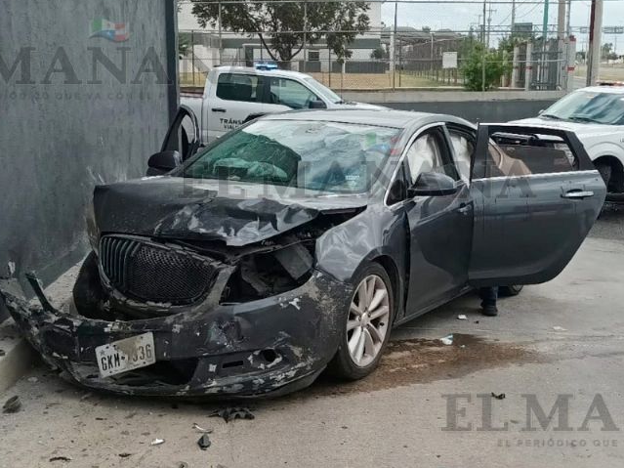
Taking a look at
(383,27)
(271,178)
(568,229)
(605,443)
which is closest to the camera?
(605,443)

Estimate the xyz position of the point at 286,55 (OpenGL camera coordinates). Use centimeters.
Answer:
(-73, 514, -2473)

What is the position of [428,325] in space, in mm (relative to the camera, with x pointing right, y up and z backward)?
(915, -723, -6733)

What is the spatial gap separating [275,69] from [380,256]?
11.7 metres

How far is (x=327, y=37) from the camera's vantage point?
2372 centimetres

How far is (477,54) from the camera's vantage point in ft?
81.9

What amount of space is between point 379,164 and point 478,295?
7.72ft

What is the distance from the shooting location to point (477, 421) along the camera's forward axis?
16.0 ft

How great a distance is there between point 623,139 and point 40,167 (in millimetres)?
8410

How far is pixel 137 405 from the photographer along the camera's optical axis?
4935 millimetres

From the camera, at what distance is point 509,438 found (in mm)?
4671

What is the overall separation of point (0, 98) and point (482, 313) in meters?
4.03

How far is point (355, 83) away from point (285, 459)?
2057 cm

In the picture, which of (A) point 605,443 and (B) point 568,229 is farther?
(B) point 568,229

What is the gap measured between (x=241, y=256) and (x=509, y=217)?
8.36 ft

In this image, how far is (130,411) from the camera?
4854 millimetres

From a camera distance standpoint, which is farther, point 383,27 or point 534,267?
point 383,27

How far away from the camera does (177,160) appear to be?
253 inches

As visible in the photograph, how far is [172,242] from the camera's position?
4963 mm

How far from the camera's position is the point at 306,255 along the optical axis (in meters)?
4.95

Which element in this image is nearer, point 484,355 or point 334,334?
point 334,334

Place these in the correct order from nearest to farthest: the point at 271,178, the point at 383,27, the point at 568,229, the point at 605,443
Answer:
the point at 605,443 < the point at 271,178 < the point at 568,229 < the point at 383,27

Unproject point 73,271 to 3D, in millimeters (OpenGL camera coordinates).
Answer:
(-1962, -306, -7160)
